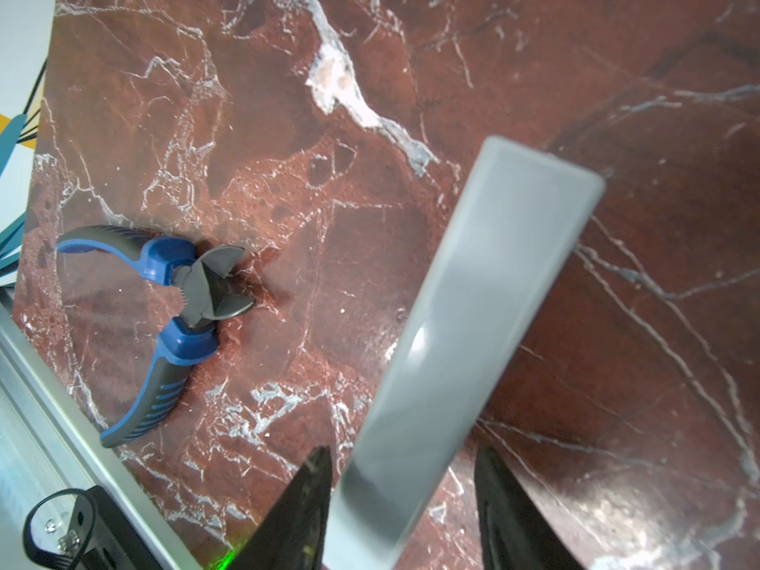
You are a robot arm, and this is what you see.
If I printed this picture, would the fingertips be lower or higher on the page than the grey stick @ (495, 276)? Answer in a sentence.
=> The fingertips are lower in the picture.
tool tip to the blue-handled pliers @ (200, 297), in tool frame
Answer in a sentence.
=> Relative to the gripper's fingertips, the blue-handled pliers @ (200, 297) are positioned 4 inches to the left, 1 inch up and 2 inches forward.
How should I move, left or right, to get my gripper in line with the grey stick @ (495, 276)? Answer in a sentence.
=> Horizontally, the grey stick @ (495, 276) is offset from the gripper to the right.
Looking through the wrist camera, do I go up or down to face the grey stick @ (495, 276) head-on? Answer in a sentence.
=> To line up on the grey stick @ (495, 276), the camera view shows the gripper should go up.
